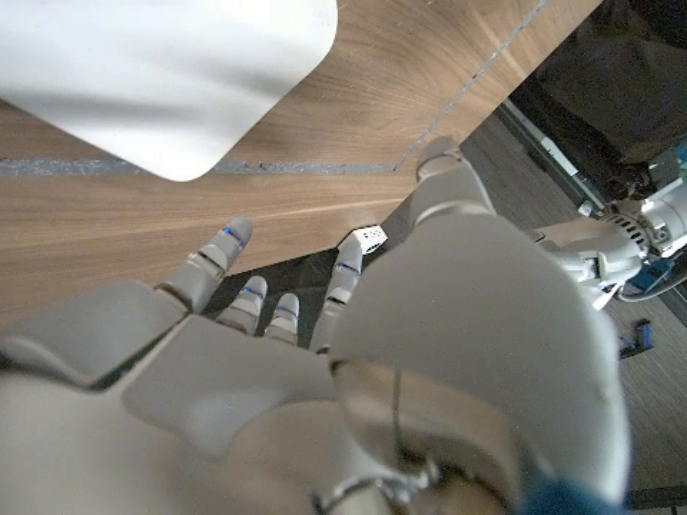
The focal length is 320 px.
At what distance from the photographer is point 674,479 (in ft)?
5.479

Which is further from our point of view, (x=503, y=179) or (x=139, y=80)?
(x=503, y=179)

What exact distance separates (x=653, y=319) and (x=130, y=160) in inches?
87.28

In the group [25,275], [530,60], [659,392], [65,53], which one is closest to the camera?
[65,53]

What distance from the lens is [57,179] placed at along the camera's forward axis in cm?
24.3

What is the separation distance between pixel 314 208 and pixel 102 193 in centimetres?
35.9

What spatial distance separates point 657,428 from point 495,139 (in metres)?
1.569

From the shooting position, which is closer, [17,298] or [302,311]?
[17,298]

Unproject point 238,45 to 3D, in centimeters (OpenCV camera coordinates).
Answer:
(-8.2, -15.1, 24.2)

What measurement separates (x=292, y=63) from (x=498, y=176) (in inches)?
79.21

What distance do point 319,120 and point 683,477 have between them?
7.611 ft

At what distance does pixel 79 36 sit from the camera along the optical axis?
0.172m

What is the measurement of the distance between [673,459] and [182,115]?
2414 mm

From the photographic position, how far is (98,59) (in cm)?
18.6

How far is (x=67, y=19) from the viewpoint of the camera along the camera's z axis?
0.163m

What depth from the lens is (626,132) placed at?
1.015 metres

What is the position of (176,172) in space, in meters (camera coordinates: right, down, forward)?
(-0.160, -0.075, 0.289)

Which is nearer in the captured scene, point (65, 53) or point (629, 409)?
point (65, 53)

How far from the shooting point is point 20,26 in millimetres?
151

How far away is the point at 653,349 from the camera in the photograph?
170.1 centimetres

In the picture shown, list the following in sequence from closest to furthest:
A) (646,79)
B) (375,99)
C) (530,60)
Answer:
(375,99) → (530,60) → (646,79)

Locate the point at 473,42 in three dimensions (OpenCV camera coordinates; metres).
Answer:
(0.181, -0.285, 0.492)

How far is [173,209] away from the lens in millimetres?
359
